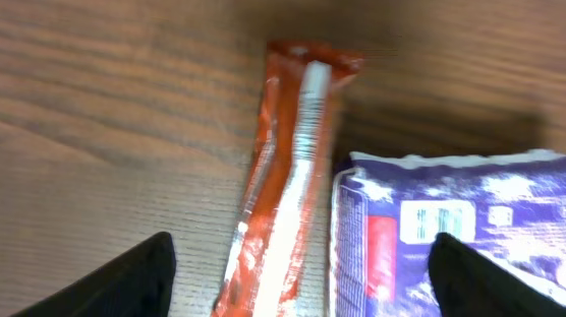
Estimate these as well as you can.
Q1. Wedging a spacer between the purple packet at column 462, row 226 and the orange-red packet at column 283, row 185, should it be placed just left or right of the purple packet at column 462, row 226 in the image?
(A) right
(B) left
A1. (B) left

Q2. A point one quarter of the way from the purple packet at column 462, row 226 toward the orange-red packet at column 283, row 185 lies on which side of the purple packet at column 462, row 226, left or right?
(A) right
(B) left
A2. (B) left

